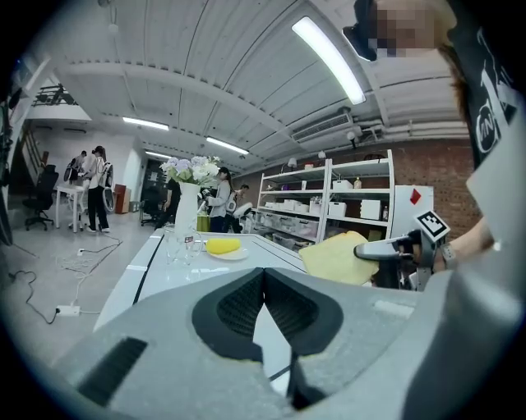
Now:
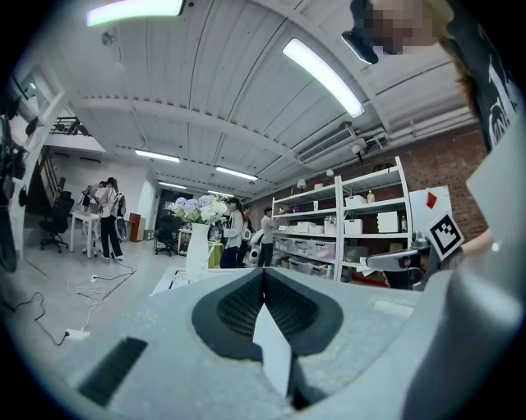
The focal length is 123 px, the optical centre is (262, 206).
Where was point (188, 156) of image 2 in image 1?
[178, 124]
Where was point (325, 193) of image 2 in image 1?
[315, 174]
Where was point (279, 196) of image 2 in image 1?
[269, 173]
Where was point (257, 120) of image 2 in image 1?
[255, 92]
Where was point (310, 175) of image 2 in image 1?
[302, 155]
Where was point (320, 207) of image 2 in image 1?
[307, 187]
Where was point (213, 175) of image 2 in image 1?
[202, 146]
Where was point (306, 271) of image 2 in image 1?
[289, 247]
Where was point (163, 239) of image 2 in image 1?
[149, 211]
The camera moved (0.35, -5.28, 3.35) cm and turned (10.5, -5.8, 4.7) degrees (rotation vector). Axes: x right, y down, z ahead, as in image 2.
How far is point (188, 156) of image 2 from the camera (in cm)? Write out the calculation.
Match in image 1: (178, 124)
Lens distortion: too large to triangulate
Depth ≈ 322.3 cm
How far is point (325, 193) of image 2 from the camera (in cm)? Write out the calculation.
Match in image 1: (315, 174)
Lens distortion: small
With the camera's turn undone = (315, 174) rotated by (-10.5, 5.8, -4.7) degrees = (326, 191)
Parallax in y = 191 − 193 = -2 px, too small to triangulate
Depth ≈ 235.8 cm
